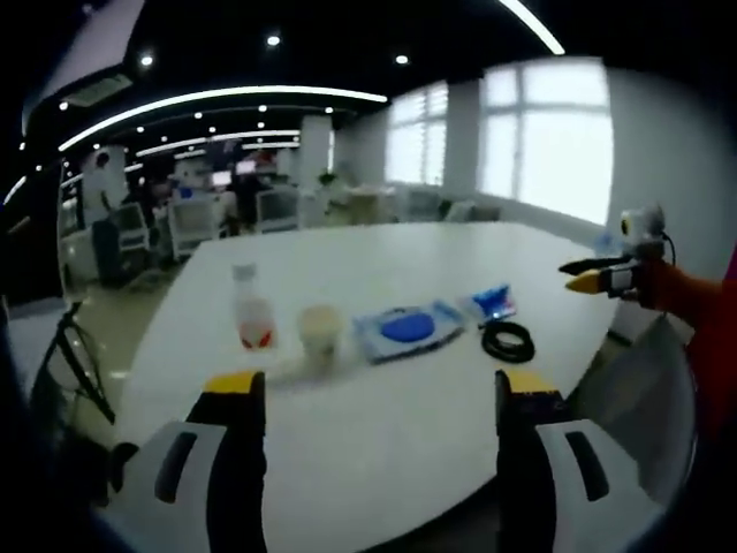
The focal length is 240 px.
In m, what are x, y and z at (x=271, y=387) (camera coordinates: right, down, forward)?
(-0.150, 0.163, 0.292)

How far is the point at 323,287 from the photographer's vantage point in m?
0.595

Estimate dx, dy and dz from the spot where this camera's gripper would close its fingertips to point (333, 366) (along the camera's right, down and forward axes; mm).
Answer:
(-66, 94, 223)

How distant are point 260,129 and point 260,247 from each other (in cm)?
600.3

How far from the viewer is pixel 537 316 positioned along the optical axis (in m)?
0.495

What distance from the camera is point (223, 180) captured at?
263.1 centimetres

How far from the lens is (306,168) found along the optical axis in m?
5.332

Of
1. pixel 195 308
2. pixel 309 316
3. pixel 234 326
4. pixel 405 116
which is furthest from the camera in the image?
pixel 405 116

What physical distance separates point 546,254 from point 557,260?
0.359 ft

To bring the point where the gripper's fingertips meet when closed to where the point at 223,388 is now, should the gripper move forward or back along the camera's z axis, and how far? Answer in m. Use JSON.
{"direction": "back", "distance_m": 0.045}

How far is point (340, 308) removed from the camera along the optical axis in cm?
51.0

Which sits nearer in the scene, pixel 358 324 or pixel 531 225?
pixel 358 324

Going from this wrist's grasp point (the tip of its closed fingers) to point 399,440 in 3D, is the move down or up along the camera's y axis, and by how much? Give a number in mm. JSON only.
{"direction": "down", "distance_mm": 146}

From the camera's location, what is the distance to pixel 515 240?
1.275 meters

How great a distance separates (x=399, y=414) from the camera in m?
0.272

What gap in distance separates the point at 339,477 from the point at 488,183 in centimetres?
316.0

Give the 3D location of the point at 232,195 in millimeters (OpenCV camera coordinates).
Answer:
(-1546, -806, 2163)

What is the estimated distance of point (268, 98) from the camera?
12.198ft

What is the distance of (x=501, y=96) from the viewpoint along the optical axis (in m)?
2.142

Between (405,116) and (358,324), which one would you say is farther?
(405,116)

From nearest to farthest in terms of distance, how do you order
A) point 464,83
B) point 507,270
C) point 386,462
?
point 386,462 < point 507,270 < point 464,83

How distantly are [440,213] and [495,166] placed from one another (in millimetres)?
942

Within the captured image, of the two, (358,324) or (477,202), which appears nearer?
(358,324)

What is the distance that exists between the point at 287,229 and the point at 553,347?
2332 millimetres

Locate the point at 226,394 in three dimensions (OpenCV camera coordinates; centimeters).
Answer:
(-6.2, 5.0, 7.6)

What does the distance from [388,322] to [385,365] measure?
0.372 ft

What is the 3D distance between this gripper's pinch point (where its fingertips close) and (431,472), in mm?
188
